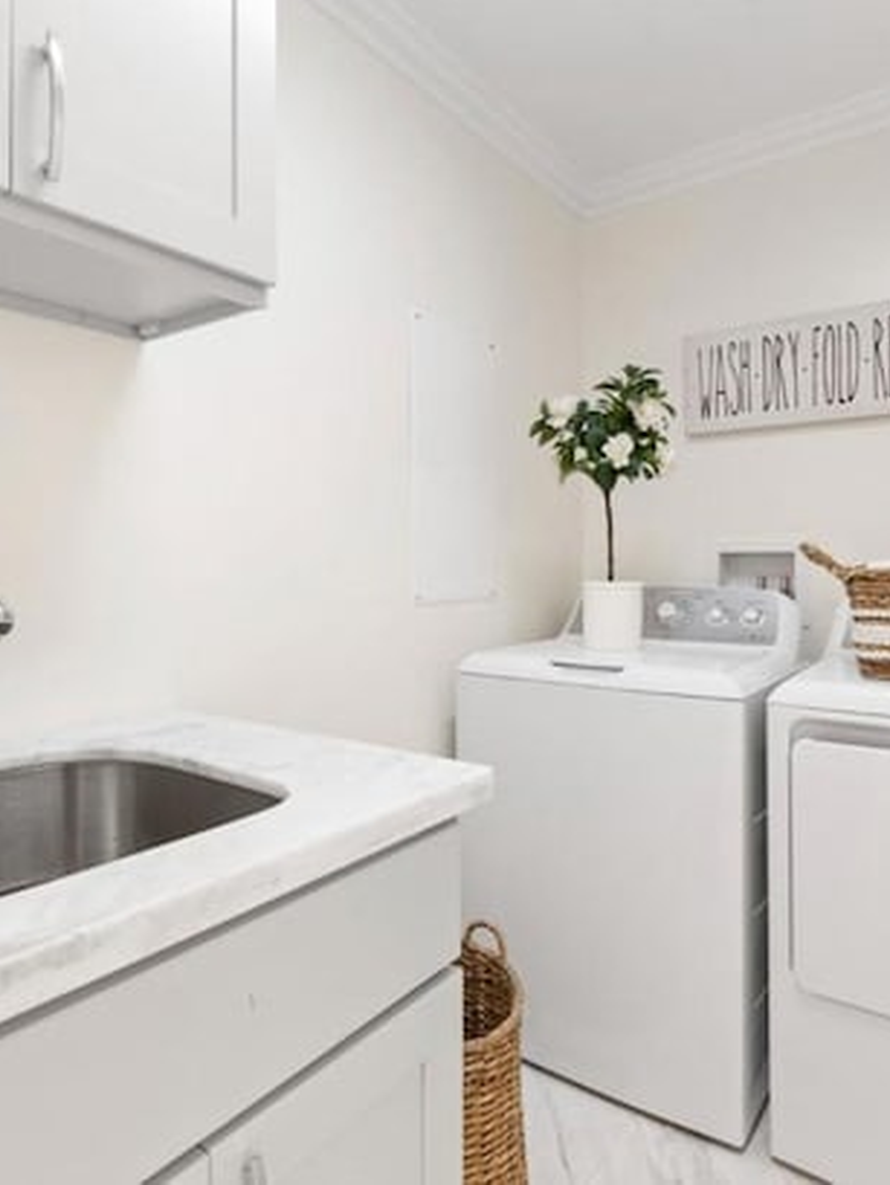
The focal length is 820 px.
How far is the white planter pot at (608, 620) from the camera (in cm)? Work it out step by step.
Endpoints: (612, 580), (612, 652)
Physical size ≈ 18.6 cm
Apparent size = 652 − 580 = 72 px
Depth = focal length × physical size ÷ apparent size = 820 × 18.6 ÷ 72 = 211.8 cm
